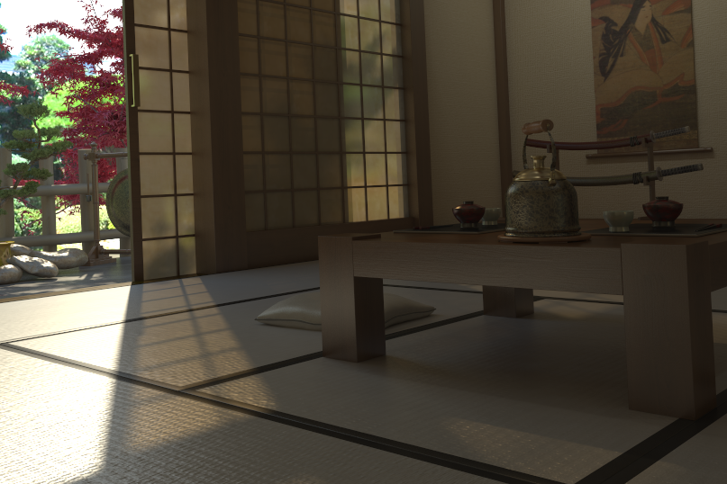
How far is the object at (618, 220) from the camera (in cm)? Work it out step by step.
Edges: (603, 216), (633, 216)
Real span ≈ 7.9 cm
Span in the image = 633 − 603 = 30 px
Focal length ≈ 800 px
Depth = focal length × real span / span in the image = 800 × 7.9 / 30 = 210.7 cm
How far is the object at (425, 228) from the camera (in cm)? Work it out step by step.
Edges: (413, 229), (441, 227)
Real span ≈ 9.0 cm
Span in the image = √((441 − 413)² + (229 − 227)²) = 28 px
Depth = focal length × real span / span in the image = 800 × 9.0 / 28 = 257.1 cm
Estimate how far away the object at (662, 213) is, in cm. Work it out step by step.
Edges: (642, 206), (683, 206)
Real span ≈ 11.2 cm
Span in the image = 683 − 642 = 41 px
Depth = focal length × real span / span in the image = 800 × 11.2 / 41 = 218.5 cm
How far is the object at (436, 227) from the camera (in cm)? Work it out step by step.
Edges: (414, 229), (456, 225)
Real span ≈ 13.4 cm
Span in the image = √((456 − 414)² + (229 − 225)²) = 42 px
Depth = focal length × real span / span in the image = 800 × 13.4 / 42 = 255.2 cm
